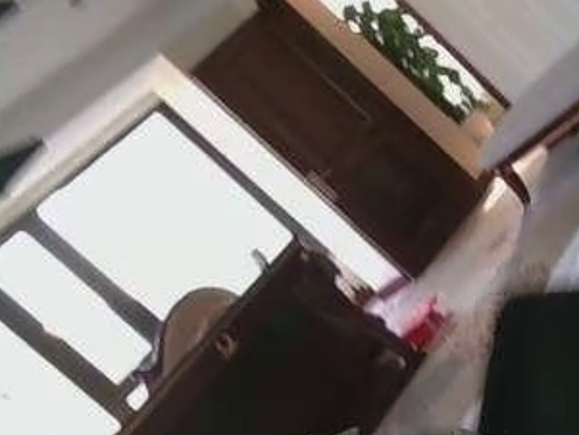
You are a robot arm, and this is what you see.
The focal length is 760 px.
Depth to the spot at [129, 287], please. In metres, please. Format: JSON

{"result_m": 5.34}

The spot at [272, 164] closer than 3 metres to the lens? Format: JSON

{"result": false}

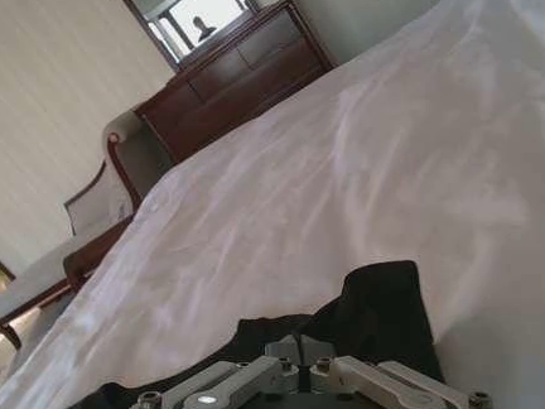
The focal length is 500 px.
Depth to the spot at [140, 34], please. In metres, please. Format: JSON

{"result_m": 3.40}

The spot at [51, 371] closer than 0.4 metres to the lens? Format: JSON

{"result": false}

